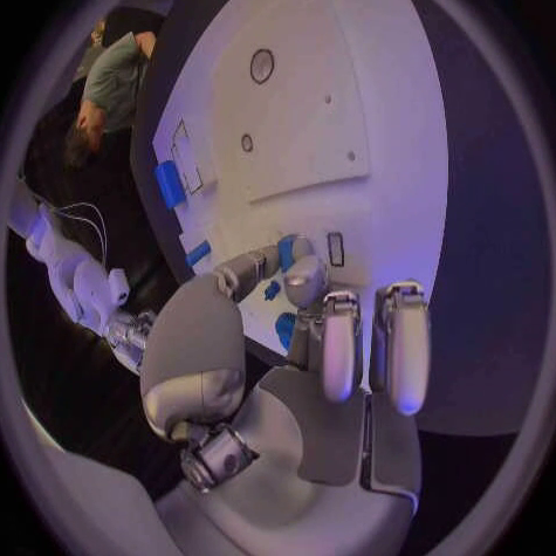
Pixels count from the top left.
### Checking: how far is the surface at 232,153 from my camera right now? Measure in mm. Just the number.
129

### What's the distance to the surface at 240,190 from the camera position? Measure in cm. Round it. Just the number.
15

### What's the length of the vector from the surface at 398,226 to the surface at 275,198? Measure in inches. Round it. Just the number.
4

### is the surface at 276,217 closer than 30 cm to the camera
yes

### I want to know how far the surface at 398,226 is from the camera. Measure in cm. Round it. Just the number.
9

